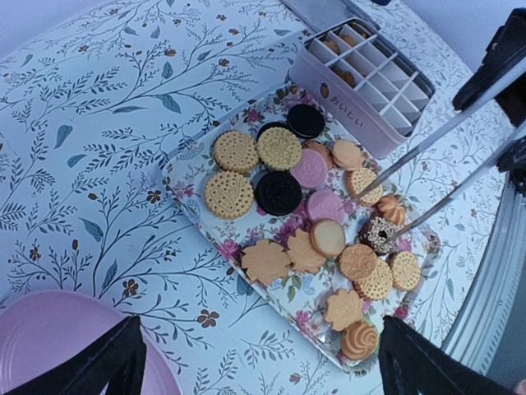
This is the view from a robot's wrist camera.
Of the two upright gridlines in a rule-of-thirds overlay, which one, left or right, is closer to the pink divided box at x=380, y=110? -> right
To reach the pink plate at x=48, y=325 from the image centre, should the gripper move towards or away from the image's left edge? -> towards
